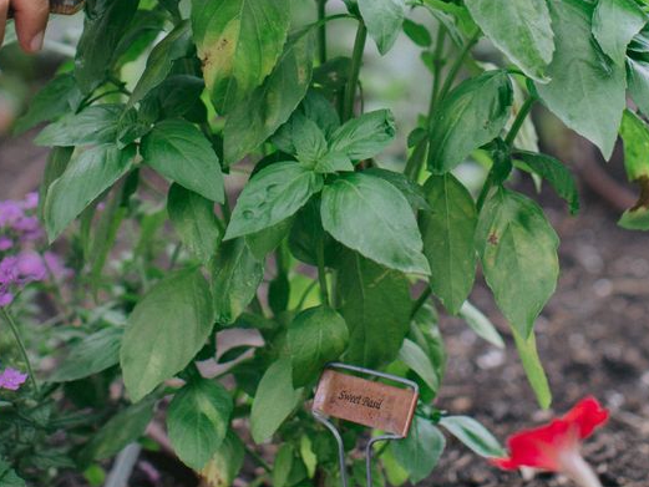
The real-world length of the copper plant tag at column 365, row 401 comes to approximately 49 mm.
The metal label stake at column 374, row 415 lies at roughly 899 mm from the camera.
